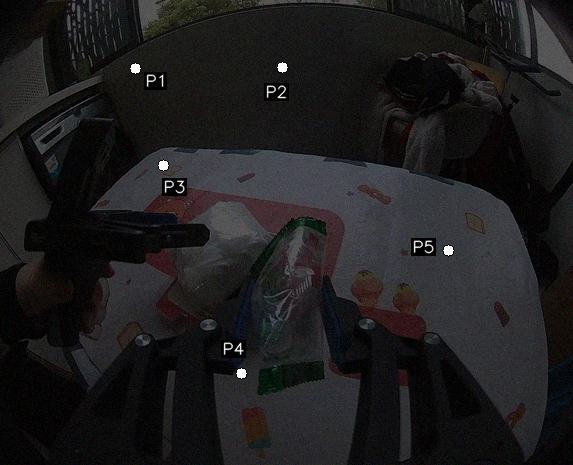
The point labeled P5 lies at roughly 24 centimeters from the camera.
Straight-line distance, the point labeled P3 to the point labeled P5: 65 centimeters.
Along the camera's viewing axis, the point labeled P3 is 51 centimeters out.
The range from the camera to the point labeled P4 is 18 centimeters.
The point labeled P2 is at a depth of 83 centimeters.
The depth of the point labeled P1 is 67 centimeters.
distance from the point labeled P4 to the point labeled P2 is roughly 112 centimeters
